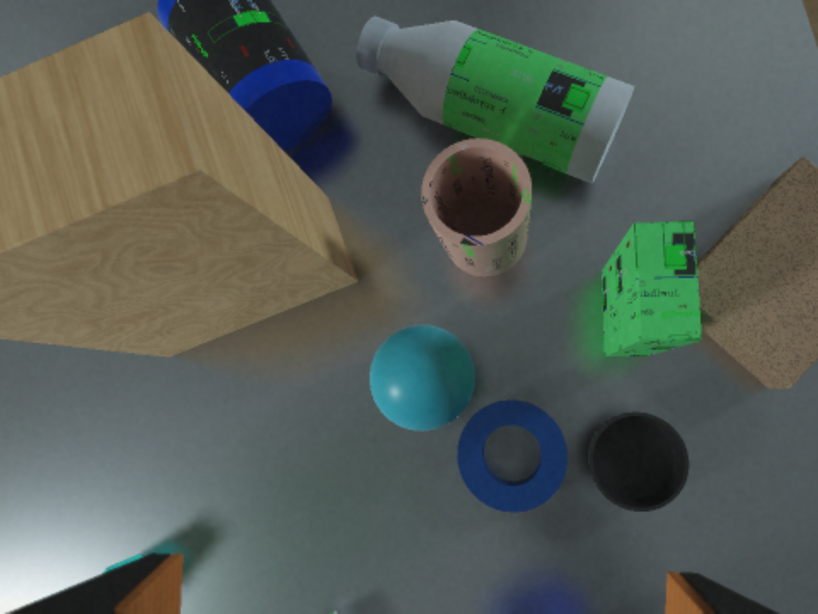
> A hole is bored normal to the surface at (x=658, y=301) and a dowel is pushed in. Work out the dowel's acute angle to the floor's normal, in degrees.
0
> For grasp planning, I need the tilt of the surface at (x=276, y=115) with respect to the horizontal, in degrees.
90
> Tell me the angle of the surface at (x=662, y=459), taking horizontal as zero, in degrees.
0
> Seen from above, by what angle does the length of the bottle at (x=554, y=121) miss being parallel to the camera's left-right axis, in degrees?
26
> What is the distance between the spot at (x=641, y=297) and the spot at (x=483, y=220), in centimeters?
14.1
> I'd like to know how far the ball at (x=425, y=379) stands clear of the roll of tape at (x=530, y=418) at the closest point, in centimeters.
0.7
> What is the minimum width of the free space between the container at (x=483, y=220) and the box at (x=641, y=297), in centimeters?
4.5
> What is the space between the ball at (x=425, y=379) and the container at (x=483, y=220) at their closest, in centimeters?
3.7
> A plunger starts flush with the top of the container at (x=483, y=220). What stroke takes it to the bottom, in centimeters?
8.3
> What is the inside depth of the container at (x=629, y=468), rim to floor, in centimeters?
1.8
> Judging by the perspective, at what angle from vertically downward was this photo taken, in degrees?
12
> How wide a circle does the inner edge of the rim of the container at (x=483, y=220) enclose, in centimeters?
4.3
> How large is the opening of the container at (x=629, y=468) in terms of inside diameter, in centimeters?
4.6
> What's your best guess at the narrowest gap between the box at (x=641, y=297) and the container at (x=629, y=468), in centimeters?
3.0
